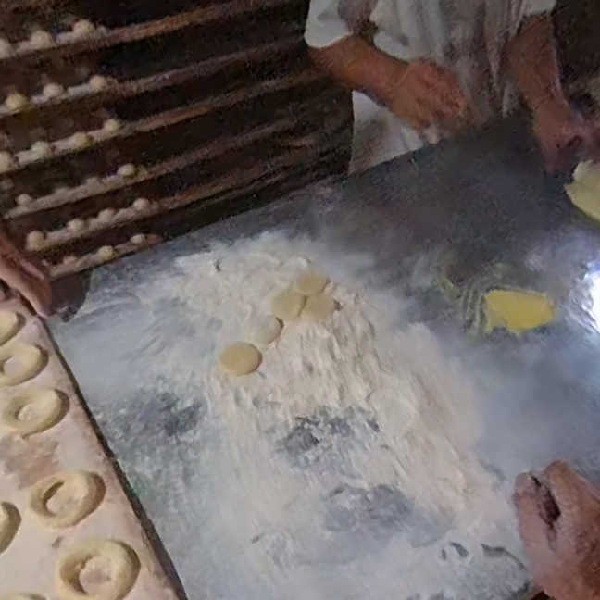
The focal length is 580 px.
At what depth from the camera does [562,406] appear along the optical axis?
2.053ft

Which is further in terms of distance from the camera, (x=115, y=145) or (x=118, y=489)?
(x=115, y=145)

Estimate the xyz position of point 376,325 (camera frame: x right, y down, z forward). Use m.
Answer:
(0.094, 0.031, 0.717)

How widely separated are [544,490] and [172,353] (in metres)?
0.432

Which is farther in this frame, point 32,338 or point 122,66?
point 122,66

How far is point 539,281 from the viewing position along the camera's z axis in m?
0.757

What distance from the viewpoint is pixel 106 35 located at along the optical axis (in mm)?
1509

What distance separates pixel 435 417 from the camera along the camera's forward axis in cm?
60.9

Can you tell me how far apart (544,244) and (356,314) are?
0.307 metres

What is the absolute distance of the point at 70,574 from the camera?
501 mm

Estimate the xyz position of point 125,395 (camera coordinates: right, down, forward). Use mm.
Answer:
(-199, 109, 662)

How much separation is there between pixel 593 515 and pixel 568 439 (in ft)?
0.438

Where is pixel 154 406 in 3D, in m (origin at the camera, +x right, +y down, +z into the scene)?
(-0.163, 0.118, 0.650)

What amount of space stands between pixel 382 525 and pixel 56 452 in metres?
0.335

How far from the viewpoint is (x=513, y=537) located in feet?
1.648

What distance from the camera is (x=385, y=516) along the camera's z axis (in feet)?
1.759

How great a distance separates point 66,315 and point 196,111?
3.486 ft

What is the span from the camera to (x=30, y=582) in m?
0.496

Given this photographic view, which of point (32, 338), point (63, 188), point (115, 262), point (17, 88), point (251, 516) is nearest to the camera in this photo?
point (251, 516)

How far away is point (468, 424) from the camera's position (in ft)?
1.986

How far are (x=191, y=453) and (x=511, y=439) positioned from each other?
0.330 metres

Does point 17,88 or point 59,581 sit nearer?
point 59,581

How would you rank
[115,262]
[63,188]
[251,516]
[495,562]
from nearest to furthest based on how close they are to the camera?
[495,562] → [251,516] → [115,262] → [63,188]
